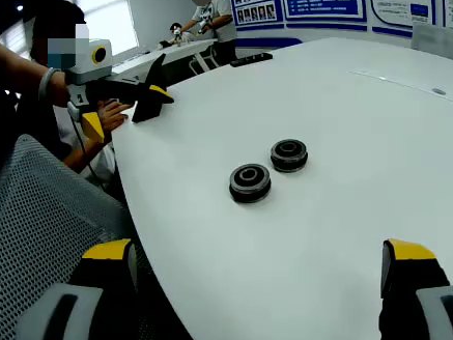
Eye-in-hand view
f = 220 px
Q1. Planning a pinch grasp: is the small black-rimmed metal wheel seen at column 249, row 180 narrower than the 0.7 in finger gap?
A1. No

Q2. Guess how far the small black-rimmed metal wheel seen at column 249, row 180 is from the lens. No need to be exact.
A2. 22 cm

